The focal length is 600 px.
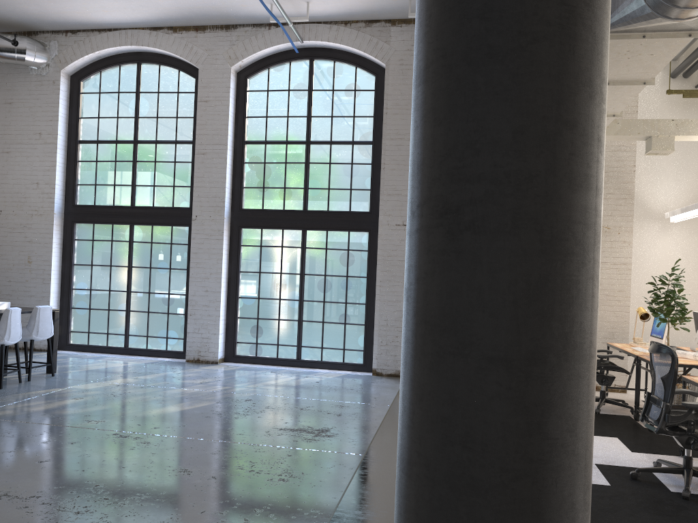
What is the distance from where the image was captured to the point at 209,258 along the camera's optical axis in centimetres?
965

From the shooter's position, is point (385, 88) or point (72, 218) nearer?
point (385, 88)

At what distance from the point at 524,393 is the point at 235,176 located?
8918mm

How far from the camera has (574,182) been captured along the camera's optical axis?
1473mm

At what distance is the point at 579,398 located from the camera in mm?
1496

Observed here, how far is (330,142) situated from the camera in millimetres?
9633

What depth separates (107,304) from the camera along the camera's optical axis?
10309 millimetres

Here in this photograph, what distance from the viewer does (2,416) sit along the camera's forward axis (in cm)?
581

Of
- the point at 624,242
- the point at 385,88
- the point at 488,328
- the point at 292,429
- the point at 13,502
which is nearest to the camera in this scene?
the point at 488,328

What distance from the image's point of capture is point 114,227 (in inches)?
406

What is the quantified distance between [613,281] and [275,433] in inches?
216

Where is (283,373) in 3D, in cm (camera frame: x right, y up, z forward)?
(-98, -153, 897)

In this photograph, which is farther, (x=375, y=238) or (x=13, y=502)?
(x=375, y=238)

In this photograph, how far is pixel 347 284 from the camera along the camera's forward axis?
9.57 meters

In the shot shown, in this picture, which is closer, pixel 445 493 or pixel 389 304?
pixel 445 493

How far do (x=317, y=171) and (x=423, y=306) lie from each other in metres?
8.32

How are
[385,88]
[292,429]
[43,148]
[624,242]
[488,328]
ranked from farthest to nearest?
[43,148] → [385,88] → [624,242] → [292,429] → [488,328]

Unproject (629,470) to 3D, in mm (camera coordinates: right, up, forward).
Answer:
(2292, -1631, 4939)

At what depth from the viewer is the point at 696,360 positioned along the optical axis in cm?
644

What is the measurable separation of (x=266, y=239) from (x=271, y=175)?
1.04 m

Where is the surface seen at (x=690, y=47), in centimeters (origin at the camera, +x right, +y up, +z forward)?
(476, 312, 843)

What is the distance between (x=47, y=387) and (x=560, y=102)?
288 inches

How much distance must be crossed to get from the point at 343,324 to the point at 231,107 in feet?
12.9
